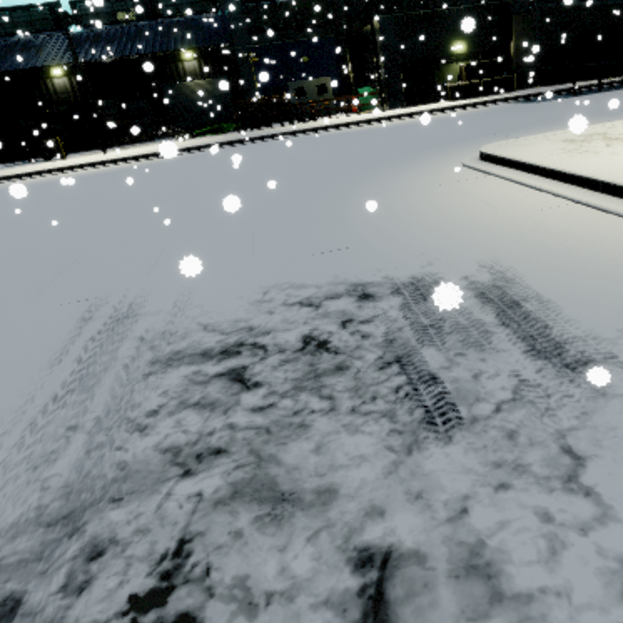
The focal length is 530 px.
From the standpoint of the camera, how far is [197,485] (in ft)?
10.7

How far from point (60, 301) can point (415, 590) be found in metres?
6.13

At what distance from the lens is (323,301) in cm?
546

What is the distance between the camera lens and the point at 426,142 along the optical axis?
16022 mm

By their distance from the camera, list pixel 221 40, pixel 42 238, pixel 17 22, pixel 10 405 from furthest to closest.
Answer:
pixel 17 22 > pixel 221 40 > pixel 42 238 > pixel 10 405

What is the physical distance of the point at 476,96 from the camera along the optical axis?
2932 cm

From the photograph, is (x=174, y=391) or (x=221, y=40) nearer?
(x=174, y=391)

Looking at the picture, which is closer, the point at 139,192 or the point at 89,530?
the point at 89,530

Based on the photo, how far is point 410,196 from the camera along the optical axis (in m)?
9.37

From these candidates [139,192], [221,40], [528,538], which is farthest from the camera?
[221,40]

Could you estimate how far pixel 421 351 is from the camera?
411cm

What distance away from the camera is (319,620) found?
89.6 inches

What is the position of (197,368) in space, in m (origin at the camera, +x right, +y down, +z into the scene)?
(-0.90, 0.45, 4.64)

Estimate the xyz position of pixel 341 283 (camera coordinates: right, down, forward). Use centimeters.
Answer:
(36, -33, 586)

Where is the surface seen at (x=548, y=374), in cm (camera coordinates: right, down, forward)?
(161, 43, 345)

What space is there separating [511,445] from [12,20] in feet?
171

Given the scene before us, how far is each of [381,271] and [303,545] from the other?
377 centimetres

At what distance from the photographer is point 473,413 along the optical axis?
3.27 m

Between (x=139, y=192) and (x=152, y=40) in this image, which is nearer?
(x=139, y=192)

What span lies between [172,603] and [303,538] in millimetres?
607

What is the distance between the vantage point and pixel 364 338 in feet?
14.8

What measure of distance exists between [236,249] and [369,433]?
203 inches

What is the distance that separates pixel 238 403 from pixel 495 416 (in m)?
1.80
